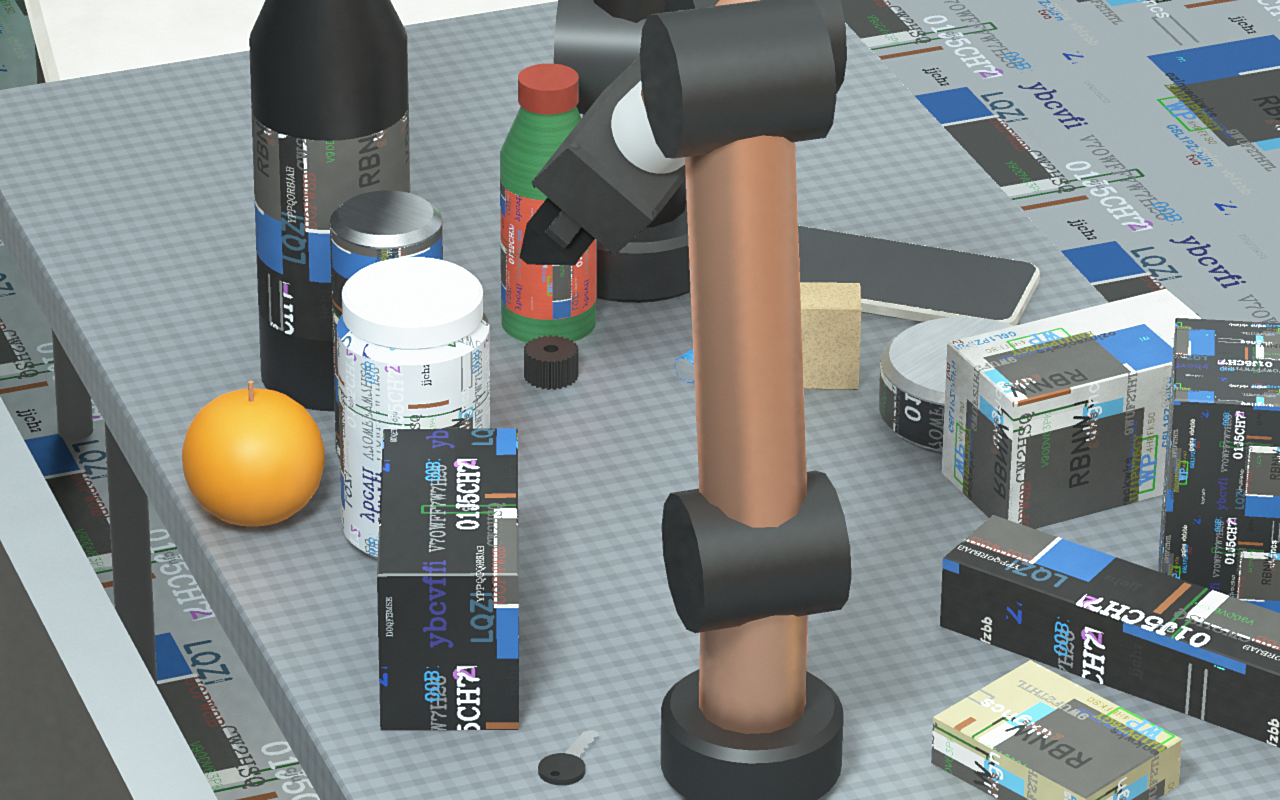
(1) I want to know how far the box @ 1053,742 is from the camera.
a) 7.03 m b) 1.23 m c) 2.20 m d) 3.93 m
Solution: c
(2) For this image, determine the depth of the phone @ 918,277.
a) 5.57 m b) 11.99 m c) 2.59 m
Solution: c
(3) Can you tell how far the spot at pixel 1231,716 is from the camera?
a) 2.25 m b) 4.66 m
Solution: a
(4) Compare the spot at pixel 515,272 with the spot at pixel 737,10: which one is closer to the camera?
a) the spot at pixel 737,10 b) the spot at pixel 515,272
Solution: a
